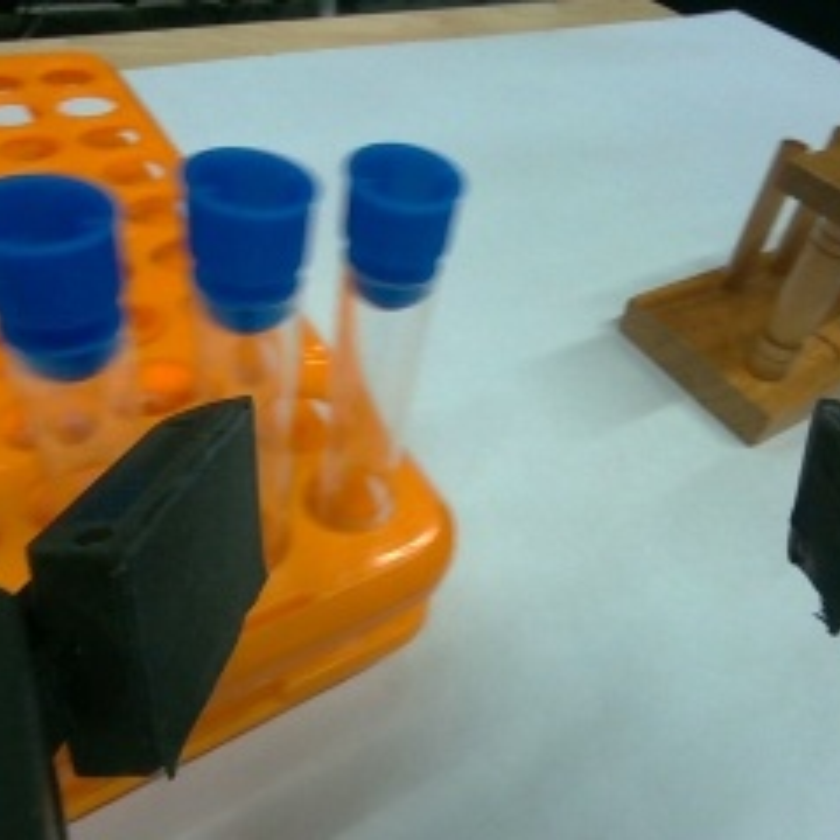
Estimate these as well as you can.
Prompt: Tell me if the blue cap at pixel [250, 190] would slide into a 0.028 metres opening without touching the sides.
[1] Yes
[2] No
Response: [1]

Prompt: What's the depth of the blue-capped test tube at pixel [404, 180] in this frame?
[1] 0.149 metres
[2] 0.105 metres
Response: [2]

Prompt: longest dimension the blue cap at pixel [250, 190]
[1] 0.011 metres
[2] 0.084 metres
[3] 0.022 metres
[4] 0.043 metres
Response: [3]

